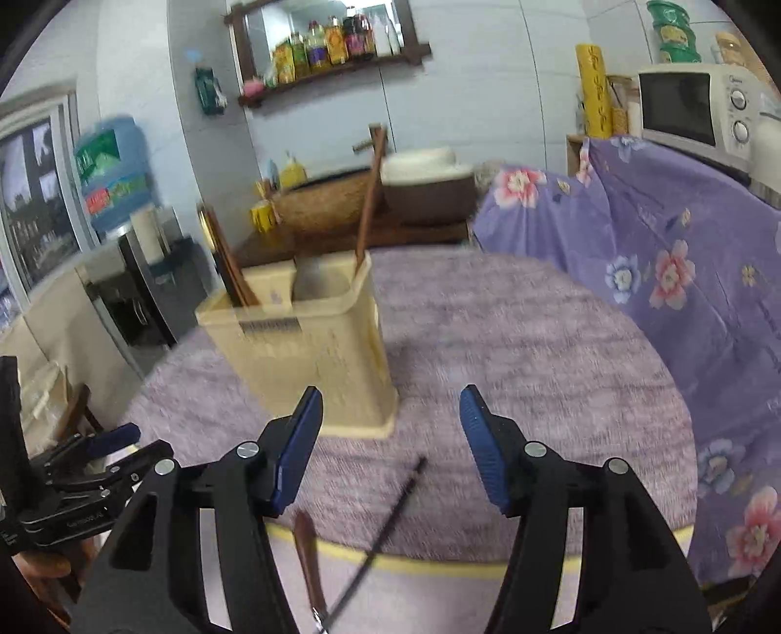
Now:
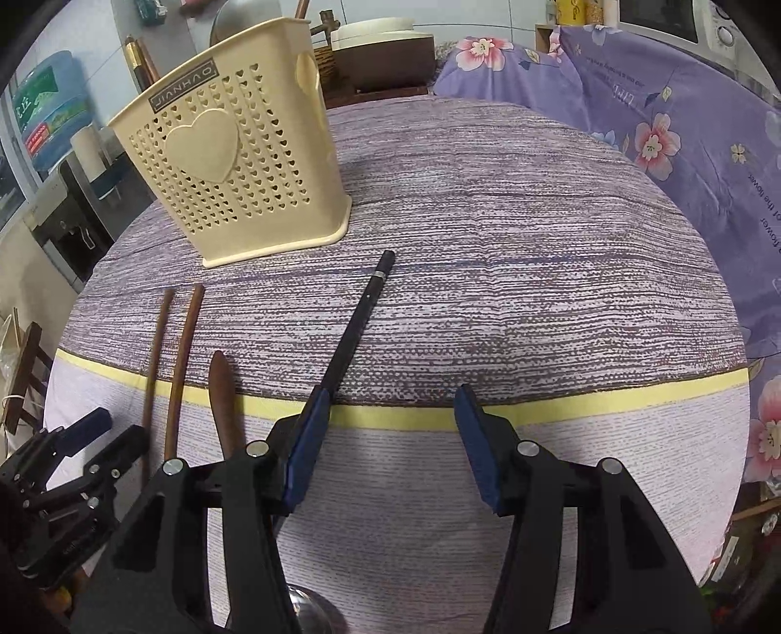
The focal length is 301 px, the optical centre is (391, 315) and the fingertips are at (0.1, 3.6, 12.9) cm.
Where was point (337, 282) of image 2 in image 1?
[385, 472]
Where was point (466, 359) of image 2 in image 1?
[464, 537]
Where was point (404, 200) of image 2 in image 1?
[438, 402]
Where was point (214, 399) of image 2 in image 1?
[299, 544]
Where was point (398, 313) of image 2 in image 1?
[424, 502]
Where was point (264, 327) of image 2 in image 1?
[331, 497]
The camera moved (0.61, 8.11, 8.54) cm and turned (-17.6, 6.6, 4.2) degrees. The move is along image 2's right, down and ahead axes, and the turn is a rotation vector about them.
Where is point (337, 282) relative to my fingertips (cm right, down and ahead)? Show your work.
Match in image 1: (385, 472)
Lens distortion: too large to triangulate
Estimated depth ≈ 17.9 cm
Right of the camera = (x − centre x) × depth ÷ focal length = (337 − 391) × 17.9 ÷ 301 = -3.2 cm
Down from the camera = (y − centre y) × depth ÷ focal length = (282 − 315) × 17.9 ÷ 301 = -2.0 cm
Offset = (right, down, depth) − fingertips = (-3.2, -2.0, 17.9) − (0.1, 3.6, 12.9) = (-3.3, -5.6, 5.0) cm
Between the fingers? no
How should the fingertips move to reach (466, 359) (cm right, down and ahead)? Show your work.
Match in image 1: (464, 537)
Lens distortion: too large to triangulate
Estimated depth ≈ 13.6 cm
Right of the camera ≈ 3.5 cm
Down from the camera ≈ 2.1 cm
Offset = (right, down, depth) − fingertips = (3.5, 2.1, 13.6) − (0.1, 3.6, 12.9) = (3.4, -1.5, 0.7) cm
Between the fingers? maybe
